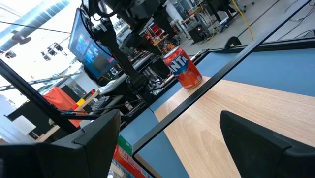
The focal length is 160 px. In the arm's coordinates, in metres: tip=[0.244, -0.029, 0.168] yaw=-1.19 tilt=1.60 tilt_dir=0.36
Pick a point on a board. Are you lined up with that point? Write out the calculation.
Board: at (197, 121)
Where the gripper would land if lowered vertically: (176, 118)
Error right in the image: about -0.017 m (measured in the arm's xy plane; from this camera angle, the point appears right of the landing spot)
Error up in the image: about 0.175 m
Image right, in the arm's axes = (cos(yaw), sin(yaw)) = (cos(-1.19), sin(-1.19)) = (0.372, -0.928)
Image up, in the arm's axes = (-sin(yaw), cos(yaw)) = (0.928, 0.372)
Move = error right * image right + error up * image up = -0.017 * (0.372, -0.928) + 0.175 * (0.928, 0.372) = (0.156, 0.081) m
New position = tip + move = (0.244, -0.029) + (0.156, 0.081) = (0.400, 0.052) m
Distance to move = sqrt(0.156^2 + 0.081^2) = 0.176 m
Lined up (within 0.02 m)? 0.176 >= 0.02, so no
